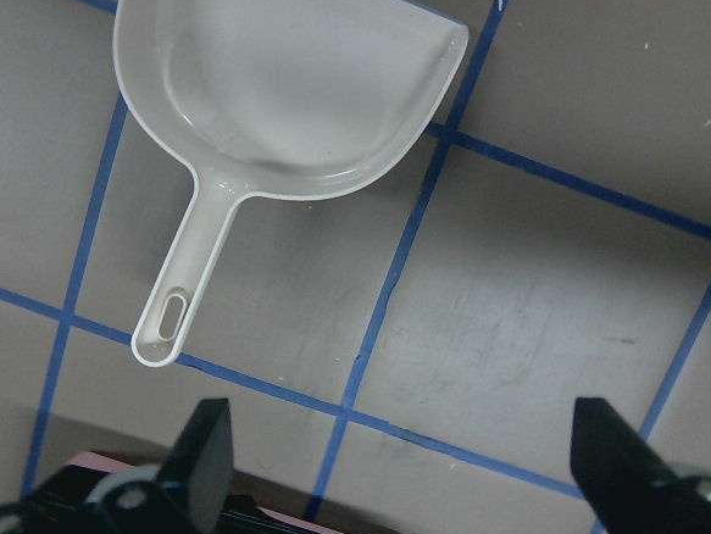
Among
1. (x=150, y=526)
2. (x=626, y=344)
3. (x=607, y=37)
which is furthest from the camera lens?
(x=626, y=344)

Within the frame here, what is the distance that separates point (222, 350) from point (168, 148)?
175 millimetres

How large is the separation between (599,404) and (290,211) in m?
0.336

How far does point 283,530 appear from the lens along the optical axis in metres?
0.456

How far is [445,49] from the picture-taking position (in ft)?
1.358

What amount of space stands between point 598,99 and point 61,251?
1.410ft

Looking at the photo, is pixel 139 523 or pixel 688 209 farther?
pixel 688 209

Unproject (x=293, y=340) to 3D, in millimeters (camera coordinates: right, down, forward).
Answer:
(-50, 60, 462)

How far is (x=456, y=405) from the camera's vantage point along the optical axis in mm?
468

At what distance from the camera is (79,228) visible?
45.2 cm

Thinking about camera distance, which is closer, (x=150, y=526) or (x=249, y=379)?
(x=150, y=526)

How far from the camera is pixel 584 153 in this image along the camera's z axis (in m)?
0.427

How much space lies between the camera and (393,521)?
49.0 cm

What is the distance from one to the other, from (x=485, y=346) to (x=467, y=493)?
5.14 inches

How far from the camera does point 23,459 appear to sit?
0.492 m

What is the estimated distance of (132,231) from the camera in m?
0.451

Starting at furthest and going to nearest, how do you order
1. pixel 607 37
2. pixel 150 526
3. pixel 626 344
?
pixel 626 344 > pixel 607 37 > pixel 150 526

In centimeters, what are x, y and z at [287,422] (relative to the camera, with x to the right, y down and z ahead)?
(-5.7, 13.0, 47.6)

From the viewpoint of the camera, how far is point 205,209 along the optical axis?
15.44 inches

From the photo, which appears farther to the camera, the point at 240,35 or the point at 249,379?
the point at 249,379

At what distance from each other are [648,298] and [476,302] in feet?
0.441

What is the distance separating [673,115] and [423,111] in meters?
0.186

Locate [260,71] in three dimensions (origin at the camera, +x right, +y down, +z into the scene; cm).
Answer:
(-7.0, -14.4, 42.0)
